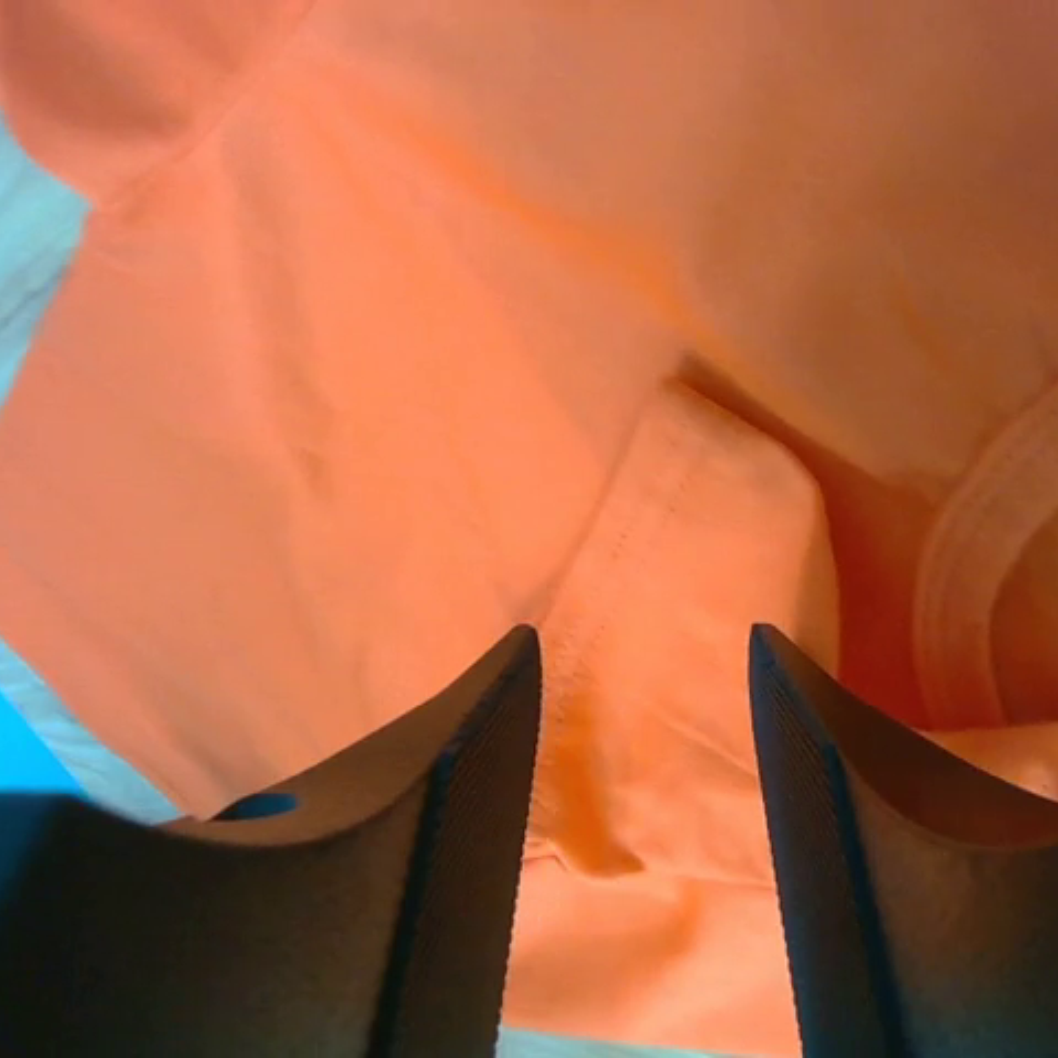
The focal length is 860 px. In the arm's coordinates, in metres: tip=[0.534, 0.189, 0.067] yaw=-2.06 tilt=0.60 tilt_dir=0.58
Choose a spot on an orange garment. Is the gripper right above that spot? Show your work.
Orange garment: pixel (913, 336)
Spot straight below the gripper: (747, 528)
Offset right in the picture ≈ 0.027 m
Offset up in the picture ≈ 0.047 m
Picture right, in the arm's axes = (cos(yaw), sin(yaw)) = (cos(-2.06), sin(-2.06)) = (-0.470, -0.883)
Picture up, in the arm's axes = (-sin(yaw), cos(yaw)) = (0.883, -0.470)
Move = offset right · picture right + offset up · picture up = 0.027 · (-0.470, -0.883) + 0.047 · (0.883, -0.470) = (0.029, -0.046) m
Goal = tip + move = (0.534, 0.189) + (0.029, -0.046) = (0.563, 0.143) m
Distance to move = √(0.029² + (-0.046)²) = 0.054 m
Lined up (within 0.02 m)? 0.054 ≥ 0.02, so no
